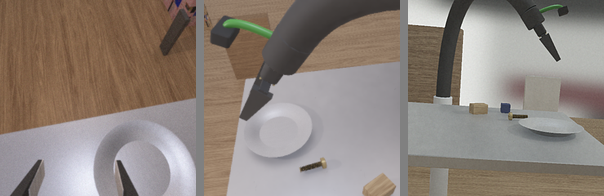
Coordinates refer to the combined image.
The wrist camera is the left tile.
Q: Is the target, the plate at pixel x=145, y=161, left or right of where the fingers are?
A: Right
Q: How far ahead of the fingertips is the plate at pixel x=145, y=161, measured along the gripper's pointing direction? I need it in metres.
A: Approximately 0.192 metres
